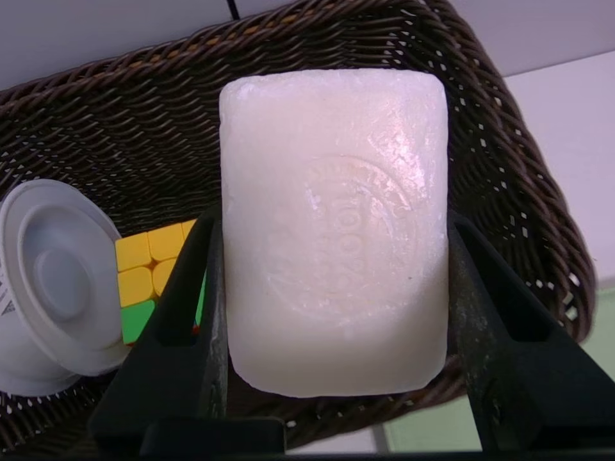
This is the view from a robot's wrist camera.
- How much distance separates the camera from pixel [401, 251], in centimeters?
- 11.0 centimeters.
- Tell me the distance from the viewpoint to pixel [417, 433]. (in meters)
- 0.235 meters.
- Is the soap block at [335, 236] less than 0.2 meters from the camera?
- Yes.
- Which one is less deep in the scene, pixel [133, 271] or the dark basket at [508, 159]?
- The dark basket at [508, 159].
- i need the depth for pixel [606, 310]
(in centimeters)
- 24.8 centimeters.
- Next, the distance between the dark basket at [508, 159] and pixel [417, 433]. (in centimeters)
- 15.9 centimeters.
